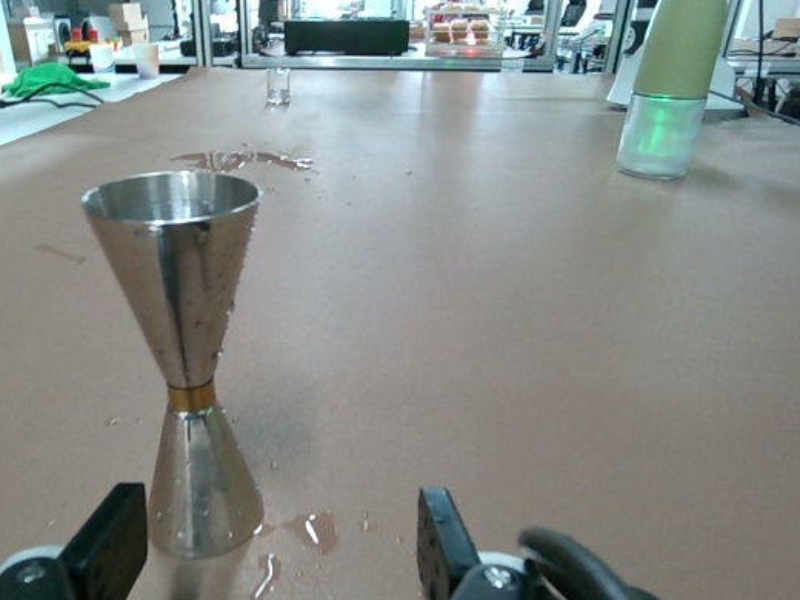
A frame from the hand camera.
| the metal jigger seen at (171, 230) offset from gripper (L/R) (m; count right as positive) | -0.025 |
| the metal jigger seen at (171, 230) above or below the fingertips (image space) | above |
